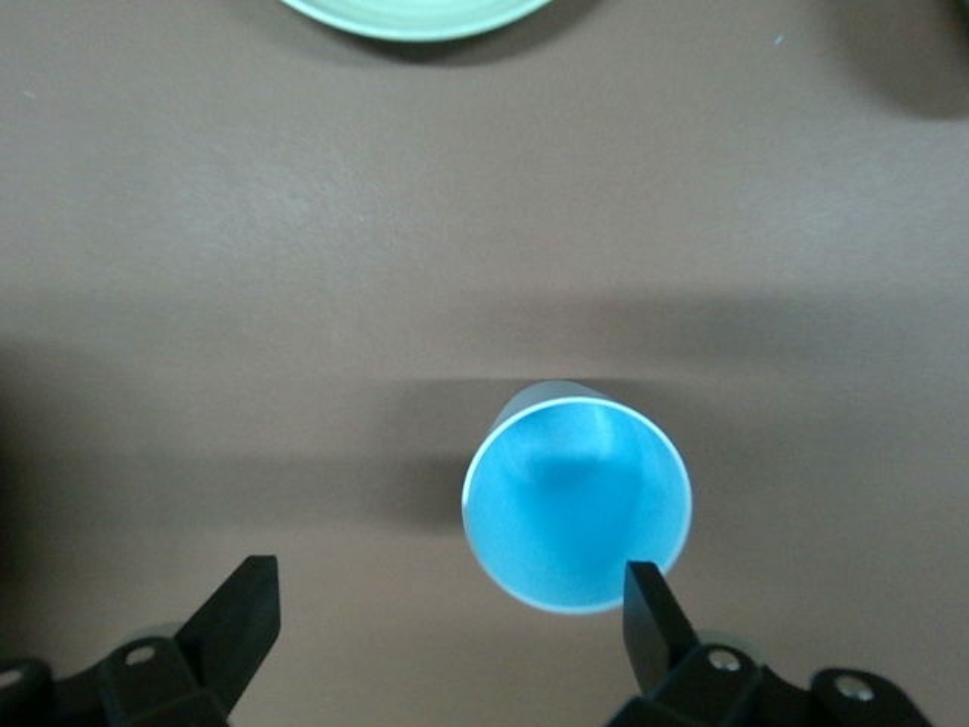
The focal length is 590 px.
How far does the hand need to go straight ahead to be even with the blue cup at pixel column 577, row 485? Answer in a sentence.
=> The blue cup at pixel column 577, row 485 lies ahead of the gripper tips, along the gripper axis, by 0.115m.
After a 0.2m push forward along its pointing axis, is the end effector still shy of the plate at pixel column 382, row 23?
=> no
What side-to-side motion aligns the claw with the blue cup at pixel column 577, row 485? Answer in a sentence.
=> Centering the tool tip on the blue cup at pixel column 577, row 485 calls for a sideways translation of 0.052m right.
Tell me the sideways distance I'd have to cover to line up with the plate. Answer in a sentence.
=> The arm's lateral step to align the jaws with the plate is 0.032m left.
Report the plate's offset above or below the gripper's aim line in the tool frame. Answer in a sentence.
=> Aligning the fingers with the plate, as seen in the wrist camera, takes a vertical move of 0.193m up.
